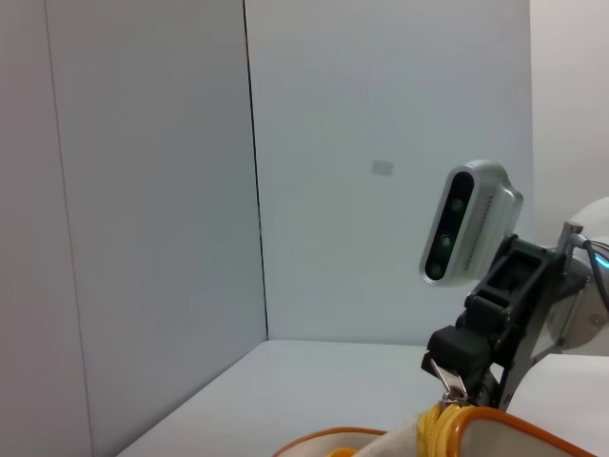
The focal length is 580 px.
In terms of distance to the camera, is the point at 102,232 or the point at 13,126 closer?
the point at 13,126

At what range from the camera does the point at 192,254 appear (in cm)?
75.9

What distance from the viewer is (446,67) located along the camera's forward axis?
2.701 feet

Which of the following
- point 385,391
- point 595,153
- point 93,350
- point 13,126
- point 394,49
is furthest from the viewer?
point 595,153

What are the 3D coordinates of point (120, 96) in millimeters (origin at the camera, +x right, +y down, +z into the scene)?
(-194, -147, 638)

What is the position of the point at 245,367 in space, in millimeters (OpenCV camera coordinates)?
(-74, 196, 829)

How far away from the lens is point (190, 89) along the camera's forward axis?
77.3cm

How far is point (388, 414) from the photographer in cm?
64.4

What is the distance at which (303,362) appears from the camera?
0.835m

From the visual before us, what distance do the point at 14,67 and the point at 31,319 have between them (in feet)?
0.720

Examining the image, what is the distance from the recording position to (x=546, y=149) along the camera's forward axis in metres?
1.415

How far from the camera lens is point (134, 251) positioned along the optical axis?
648 mm

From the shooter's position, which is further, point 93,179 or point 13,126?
point 93,179

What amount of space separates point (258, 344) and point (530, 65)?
57.2 centimetres

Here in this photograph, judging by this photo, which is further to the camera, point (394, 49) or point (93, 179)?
point (394, 49)

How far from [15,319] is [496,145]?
2.080ft

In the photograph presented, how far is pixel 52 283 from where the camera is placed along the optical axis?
1.759ft

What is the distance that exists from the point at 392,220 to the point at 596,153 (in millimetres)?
785

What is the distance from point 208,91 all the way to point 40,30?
11.89 inches

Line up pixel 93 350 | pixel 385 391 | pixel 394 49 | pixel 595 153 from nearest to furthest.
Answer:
pixel 93 350 → pixel 385 391 → pixel 394 49 → pixel 595 153

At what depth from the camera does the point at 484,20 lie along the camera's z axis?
800mm

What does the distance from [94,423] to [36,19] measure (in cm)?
38.7

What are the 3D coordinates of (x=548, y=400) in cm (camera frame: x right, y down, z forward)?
(27.8, 18.8, 65.0)
